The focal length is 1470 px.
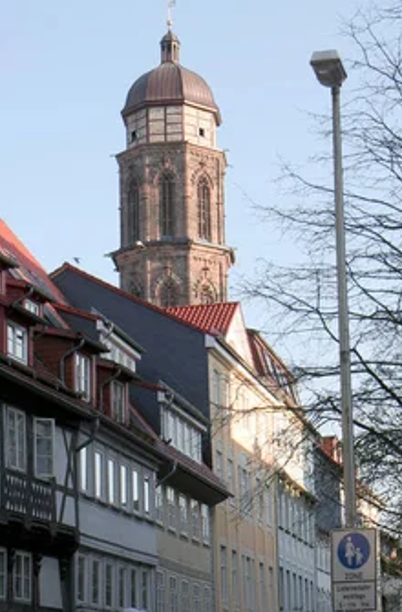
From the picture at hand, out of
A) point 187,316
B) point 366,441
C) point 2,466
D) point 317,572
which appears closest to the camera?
point 366,441

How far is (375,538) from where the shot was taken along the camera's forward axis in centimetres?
1578

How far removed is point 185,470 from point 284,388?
22.8 m

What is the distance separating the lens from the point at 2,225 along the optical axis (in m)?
47.5

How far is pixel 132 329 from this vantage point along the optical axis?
52243mm

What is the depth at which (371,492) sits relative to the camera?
22703 millimetres

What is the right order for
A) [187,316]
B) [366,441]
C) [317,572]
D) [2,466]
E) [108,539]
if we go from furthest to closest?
[317,572], [187,316], [108,539], [2,466], [366,441]

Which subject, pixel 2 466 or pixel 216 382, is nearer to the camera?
pixel 2 466

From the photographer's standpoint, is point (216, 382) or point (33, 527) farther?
point (216, 382)

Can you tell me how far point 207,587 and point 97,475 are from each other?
13.5 metres

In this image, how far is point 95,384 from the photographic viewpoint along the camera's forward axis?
125 feet

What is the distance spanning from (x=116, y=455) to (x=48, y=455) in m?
6.27

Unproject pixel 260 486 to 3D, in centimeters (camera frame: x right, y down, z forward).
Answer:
(88, 266, 2149)

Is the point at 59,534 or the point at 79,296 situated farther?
the point at 79,296

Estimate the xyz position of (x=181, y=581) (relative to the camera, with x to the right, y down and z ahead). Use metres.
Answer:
(-0.60, 8.71, 45.90)

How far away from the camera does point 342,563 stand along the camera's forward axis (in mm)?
15797

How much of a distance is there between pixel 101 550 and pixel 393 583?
8.02m

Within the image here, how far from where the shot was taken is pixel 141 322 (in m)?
52.2

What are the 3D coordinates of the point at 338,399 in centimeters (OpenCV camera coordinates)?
(196, 133, 2085)

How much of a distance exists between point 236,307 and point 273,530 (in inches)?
428

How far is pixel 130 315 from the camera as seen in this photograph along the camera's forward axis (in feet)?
172

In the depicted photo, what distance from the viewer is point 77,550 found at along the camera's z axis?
3508cm

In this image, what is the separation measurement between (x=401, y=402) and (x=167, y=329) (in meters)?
31.2
